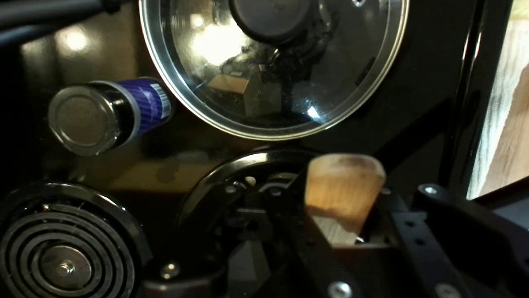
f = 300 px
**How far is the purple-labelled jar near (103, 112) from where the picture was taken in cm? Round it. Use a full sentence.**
The photo places the purple-labelled jar near (103, 112) at a depth of 18cm.

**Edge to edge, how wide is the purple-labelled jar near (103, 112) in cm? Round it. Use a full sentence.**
For the purple-labelled jar near (103, 112), the width is 4cm.

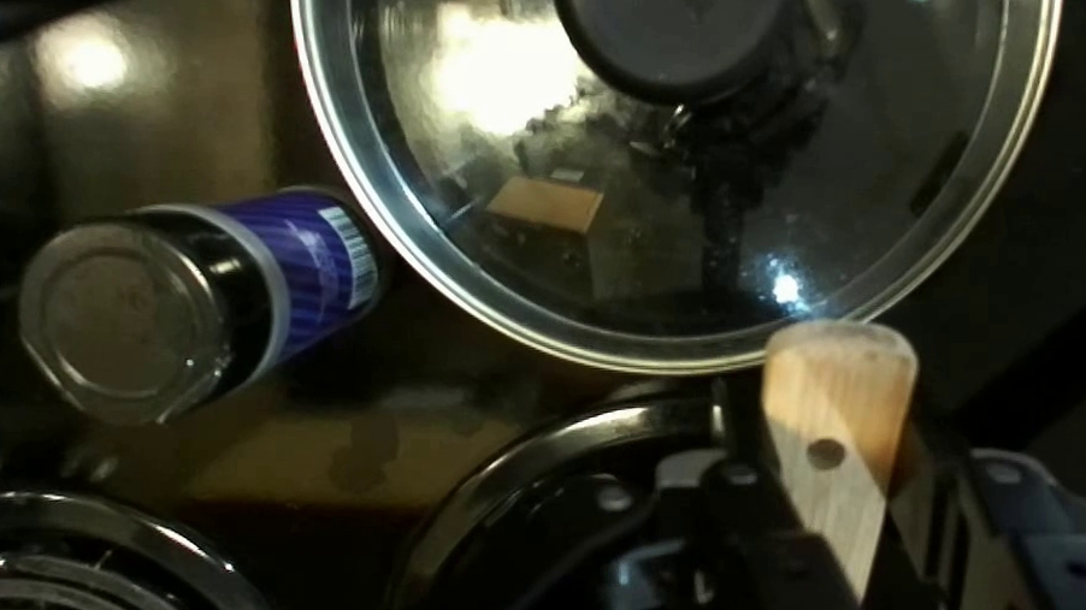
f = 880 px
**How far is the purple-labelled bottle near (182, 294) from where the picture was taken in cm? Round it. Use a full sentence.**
The photo places the purple-labelled bottle near (182, 294) at a depth of 18cm.

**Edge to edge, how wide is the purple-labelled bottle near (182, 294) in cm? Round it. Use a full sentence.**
For the purple-labelled bottle near (182, 294), the width is 4cm.

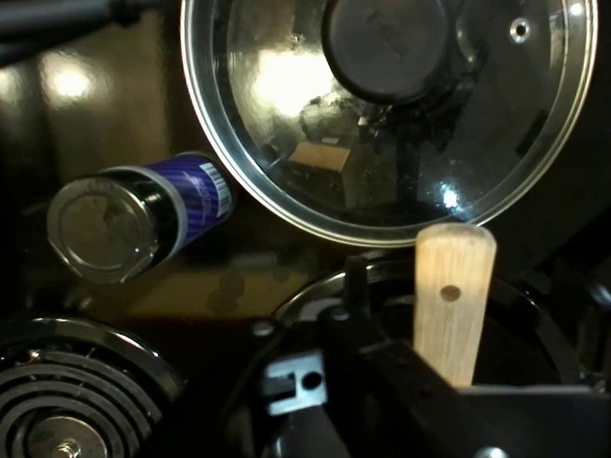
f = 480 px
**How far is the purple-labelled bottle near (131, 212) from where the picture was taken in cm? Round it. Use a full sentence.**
The photo places the purple-labelled bottle near (131, 212) at a depth of 19cm.

